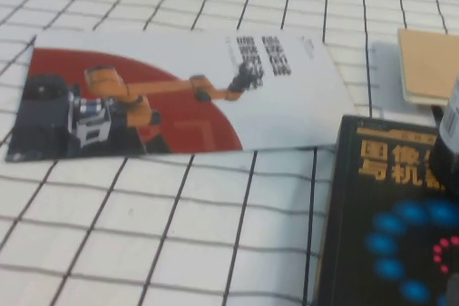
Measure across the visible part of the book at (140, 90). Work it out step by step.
True size ≈ 28.8 cm
Opposite edges: (22, 96), (342, 81)
Size in pixels = √((342 − 22)² + (96 − 81)²) = 320 px
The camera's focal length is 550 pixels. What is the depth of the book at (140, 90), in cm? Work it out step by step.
Depth = focal length × true size / size in pixels = 550 × 28.8 / 320 = 49.5 cm
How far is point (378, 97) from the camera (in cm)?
52.1
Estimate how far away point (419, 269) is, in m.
0.315
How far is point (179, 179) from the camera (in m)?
0.406
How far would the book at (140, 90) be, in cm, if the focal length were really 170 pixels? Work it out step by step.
Depth = focal length × true size / size in pixels = 170 × 28.8 / 320 = 15.3 cm
